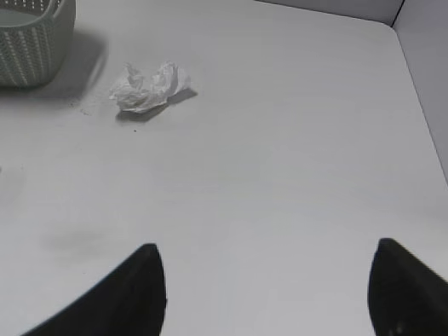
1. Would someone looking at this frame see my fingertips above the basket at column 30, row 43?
no
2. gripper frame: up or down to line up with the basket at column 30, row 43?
up
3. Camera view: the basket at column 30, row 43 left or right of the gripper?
left
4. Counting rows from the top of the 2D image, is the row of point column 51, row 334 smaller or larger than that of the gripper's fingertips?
larger
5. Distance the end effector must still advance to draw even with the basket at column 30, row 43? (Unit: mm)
343
